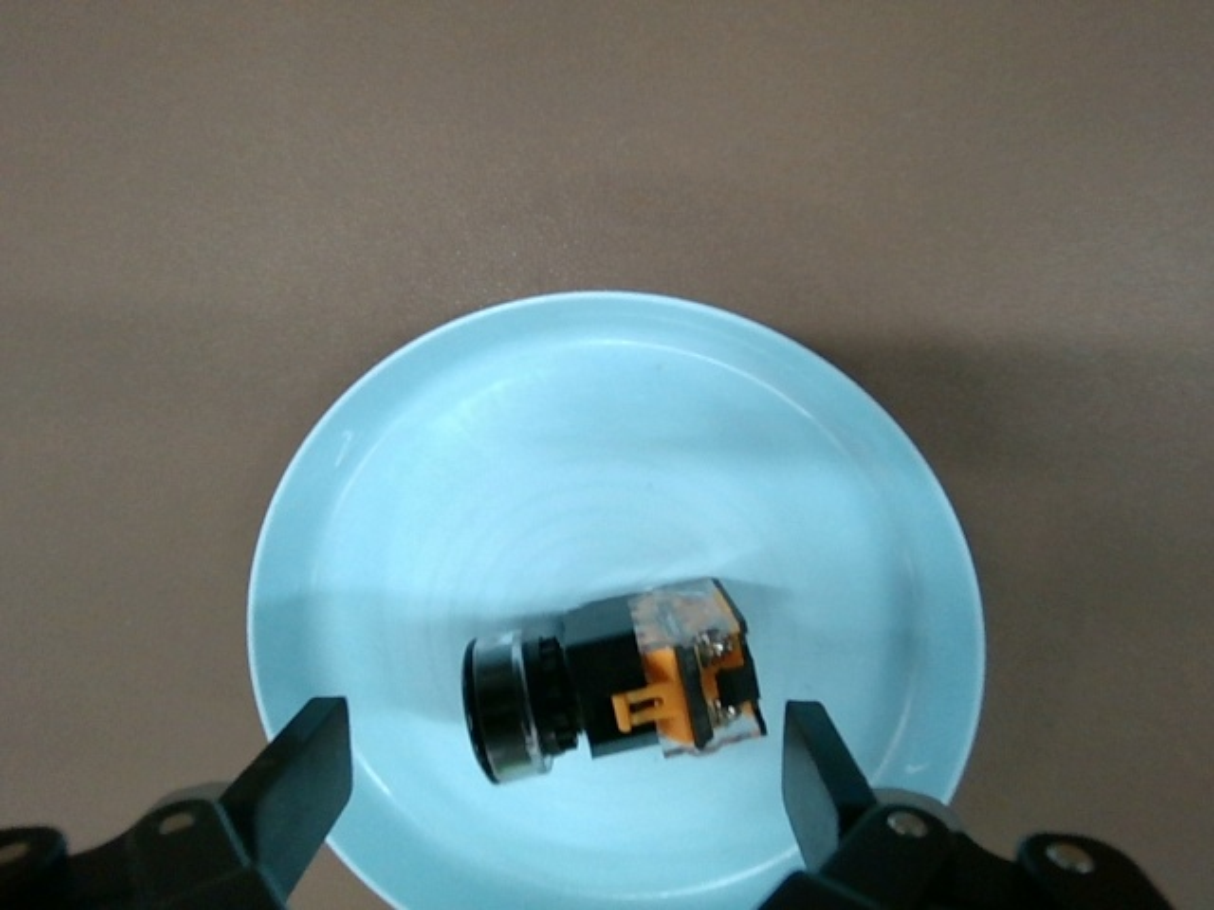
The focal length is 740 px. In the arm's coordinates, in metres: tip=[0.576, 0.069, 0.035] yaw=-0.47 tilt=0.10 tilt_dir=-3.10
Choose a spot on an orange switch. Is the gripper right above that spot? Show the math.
Orange switch: at (611, 679)
Spot straight below the gripper: (571, 725)
Gap right in the image ~ 0.009 m
Gap up in the image ~ 0.013 m
Image right, in the arm's axes = (cos(yaw), sin(yaw)) = (cos(-0.47), sin(-0.47)) = (0.892, -0.453)
Image up, in the arm's axes = (-sin(yaw), cos(yaw)) = (0.453, 0.892)
Move = gap right * image right + gap up * image up = 0.009 * (0.892, -0.453) + 0.013 * (0.453, 0.892) = (0.014, 0.008) m
Target = tip + move = (0.576, 0.069) + (0.014, 0.008) = (0.590, 0.077) m
Distance to move = sqrt(0.014**2 + 0.008**2) = 0.016 m
Lined up (within 0.02 m)? 0.016 < 0.02, so yes
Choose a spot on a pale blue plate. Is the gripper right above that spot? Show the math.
Pale blue plate: at (568, 397)
Spot straight below the gripper: (571, 725)
Gap right in the image ~ -0.003 m
Gap up in the image ~ 0.076 m
Image right, in the arm's axes = (cos(yaw), sin(yaw)) = (cos(-0.47), sin(-0.47)) = (0.892, -0.453)
Image up, in the arm's axes = (-sin(yaw), cos(yaw)) = (0.453, 0.892)
Move = gap right * image right + gap up * image up = -0.003 * (0.892, -0.453) + 0.076 * (0.453, 0.892) = (0.032, 0.069) m
Target = tip + move = (0.576, 0.069) + (0.032, 0.069) = (0.608, 0.138) m
Distance to move = sqrt(0.032**2 + 0.069**2) = 0.076 m
Lined up (within 0.02 m)? 0.076 >= 0.02, so no
